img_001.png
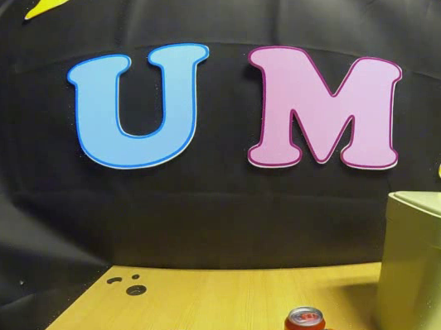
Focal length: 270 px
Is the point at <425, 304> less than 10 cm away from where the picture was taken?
no
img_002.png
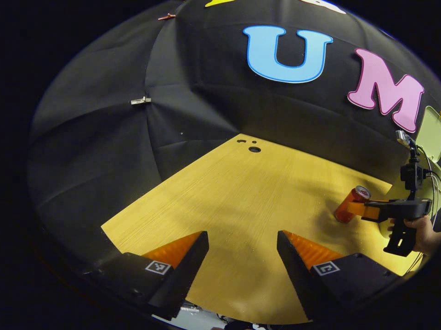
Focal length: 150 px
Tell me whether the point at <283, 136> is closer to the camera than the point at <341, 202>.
no
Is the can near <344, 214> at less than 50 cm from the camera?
yes
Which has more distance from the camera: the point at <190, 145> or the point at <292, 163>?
the point at <190, 145>
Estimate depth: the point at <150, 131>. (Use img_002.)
66.7 cm
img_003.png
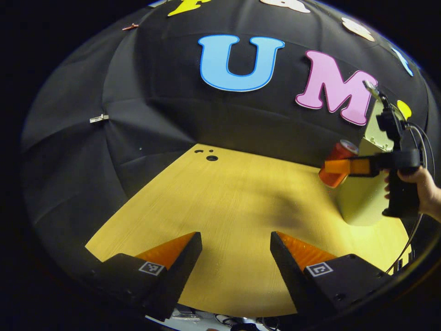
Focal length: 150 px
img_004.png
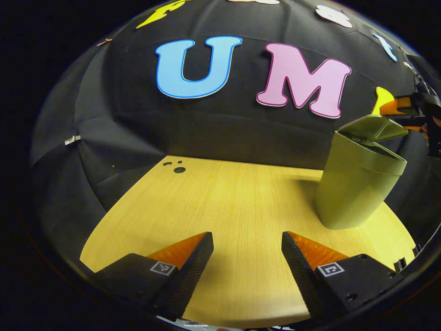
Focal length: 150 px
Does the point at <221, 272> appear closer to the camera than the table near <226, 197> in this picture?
yes
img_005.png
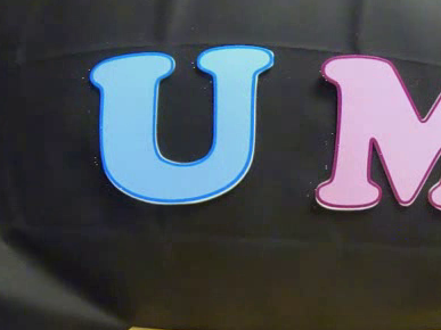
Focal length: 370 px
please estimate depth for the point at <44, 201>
71.5 cm
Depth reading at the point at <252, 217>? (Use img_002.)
31.9 cm
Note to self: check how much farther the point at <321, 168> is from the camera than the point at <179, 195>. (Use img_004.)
9.7 cm
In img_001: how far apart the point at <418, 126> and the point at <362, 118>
16.3 cm
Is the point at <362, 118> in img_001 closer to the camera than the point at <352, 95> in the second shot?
no
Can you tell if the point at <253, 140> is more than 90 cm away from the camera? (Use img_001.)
no
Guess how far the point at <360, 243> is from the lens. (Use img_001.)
59.4 cm
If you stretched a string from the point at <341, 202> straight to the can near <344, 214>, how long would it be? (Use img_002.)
11.6 cm
